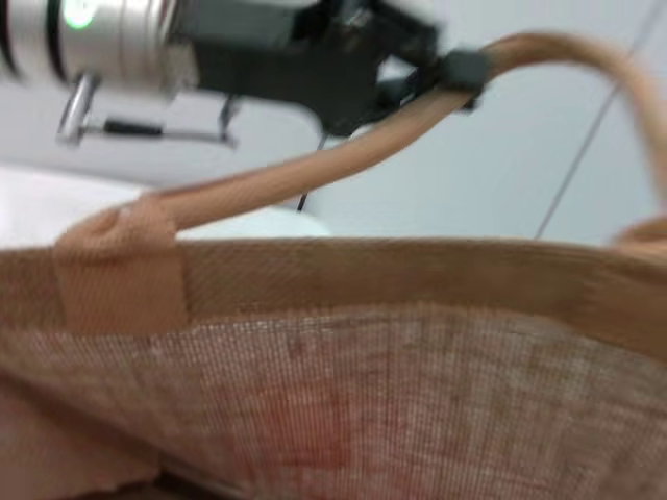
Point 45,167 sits 662 mm from the camera.
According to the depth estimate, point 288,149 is 708 mm from the camera.
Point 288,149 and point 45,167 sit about 253 mm from each other.
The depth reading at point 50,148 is 651 mm.
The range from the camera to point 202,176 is 700 mm.
